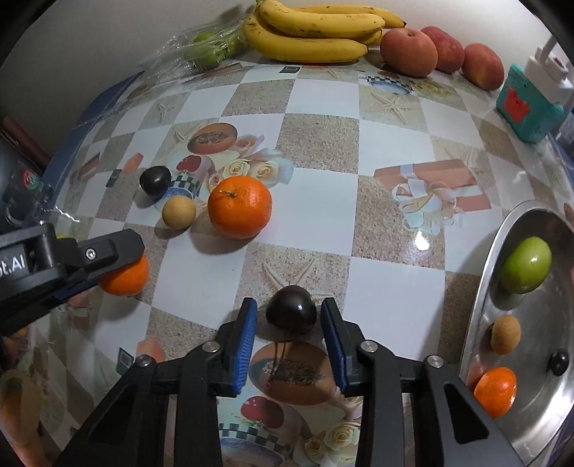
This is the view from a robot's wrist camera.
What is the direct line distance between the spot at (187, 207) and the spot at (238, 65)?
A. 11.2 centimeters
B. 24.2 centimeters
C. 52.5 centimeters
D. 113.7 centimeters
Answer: B. 24.2 centimeters
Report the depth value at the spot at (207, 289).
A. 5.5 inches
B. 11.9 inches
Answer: A. 5.5 inches
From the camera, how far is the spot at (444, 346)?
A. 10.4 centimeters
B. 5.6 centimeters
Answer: A. 10.4 centimeters
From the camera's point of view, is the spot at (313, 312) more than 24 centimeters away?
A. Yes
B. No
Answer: B. No
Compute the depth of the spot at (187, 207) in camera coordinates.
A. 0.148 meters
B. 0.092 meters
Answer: A. 0.148 meters
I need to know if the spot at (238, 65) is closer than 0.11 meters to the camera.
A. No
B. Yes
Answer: A. No
